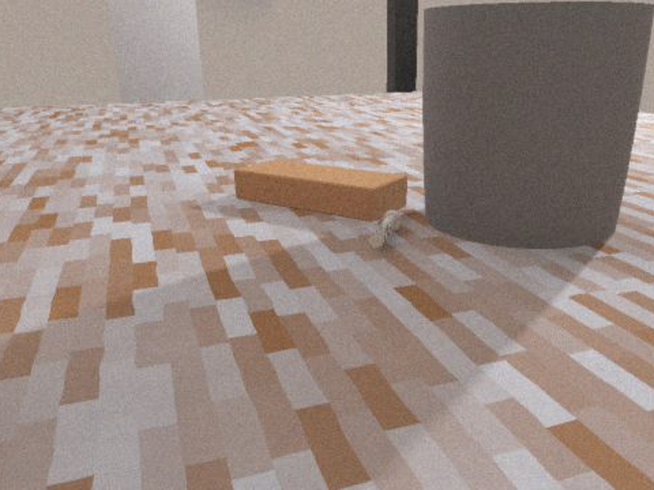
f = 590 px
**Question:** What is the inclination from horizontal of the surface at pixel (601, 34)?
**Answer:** 90°.

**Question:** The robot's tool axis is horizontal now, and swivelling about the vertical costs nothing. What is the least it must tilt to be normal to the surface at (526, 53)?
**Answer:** 1°.

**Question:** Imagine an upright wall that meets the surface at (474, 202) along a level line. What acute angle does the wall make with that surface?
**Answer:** 3°.

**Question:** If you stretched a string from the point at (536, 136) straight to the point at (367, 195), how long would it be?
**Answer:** 8.9 cm.

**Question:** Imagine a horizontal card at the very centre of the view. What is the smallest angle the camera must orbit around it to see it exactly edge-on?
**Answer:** 19°.

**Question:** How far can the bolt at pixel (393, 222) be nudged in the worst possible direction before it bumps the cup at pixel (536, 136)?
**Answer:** 1.5 cm.

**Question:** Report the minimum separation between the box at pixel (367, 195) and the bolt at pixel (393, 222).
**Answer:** 1.1 cm.

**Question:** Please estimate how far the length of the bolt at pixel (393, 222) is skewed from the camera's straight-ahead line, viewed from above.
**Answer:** 19°.

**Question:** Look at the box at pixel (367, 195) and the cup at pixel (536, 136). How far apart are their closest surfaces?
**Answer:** 1.3 cm.

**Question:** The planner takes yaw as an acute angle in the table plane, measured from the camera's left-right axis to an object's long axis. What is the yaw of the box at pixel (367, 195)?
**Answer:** 35°.

